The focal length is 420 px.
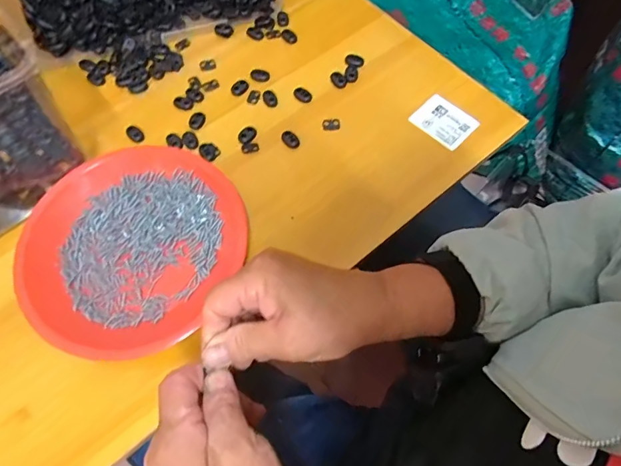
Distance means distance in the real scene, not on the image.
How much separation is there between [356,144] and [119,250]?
9.98 inches

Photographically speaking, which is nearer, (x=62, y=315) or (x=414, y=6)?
(x=62, y=315)

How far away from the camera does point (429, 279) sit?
0.282 m

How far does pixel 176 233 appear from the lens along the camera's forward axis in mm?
388

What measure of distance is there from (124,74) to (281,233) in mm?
265

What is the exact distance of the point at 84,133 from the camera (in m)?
0.443

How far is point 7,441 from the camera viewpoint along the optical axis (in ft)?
1.070

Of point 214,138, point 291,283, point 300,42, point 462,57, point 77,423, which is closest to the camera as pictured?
point 291,283

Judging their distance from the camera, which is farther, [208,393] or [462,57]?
[462,57]

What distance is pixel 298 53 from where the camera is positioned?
0.487 metres

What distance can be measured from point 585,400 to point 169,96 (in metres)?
0.448

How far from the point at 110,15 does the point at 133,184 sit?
0.214m

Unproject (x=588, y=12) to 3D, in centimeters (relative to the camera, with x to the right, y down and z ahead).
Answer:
(83.6, -66.3, 127.0)

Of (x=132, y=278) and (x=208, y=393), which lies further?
(x=132, y=278)

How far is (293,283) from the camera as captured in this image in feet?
0.834

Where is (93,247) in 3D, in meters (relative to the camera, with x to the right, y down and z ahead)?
(-0.199, 0.013, 0.387)

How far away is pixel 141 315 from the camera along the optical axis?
1.186ft

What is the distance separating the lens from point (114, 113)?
45.4 centimetres

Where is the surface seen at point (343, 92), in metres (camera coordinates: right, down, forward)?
(0.036, -0.154, 0.462)

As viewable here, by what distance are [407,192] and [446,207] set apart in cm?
9.0

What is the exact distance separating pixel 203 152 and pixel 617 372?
37.3cm

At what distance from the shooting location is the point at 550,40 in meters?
0.775

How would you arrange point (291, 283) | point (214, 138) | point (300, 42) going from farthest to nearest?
point (300, 42) > point (214, 138) > point (291, 283)
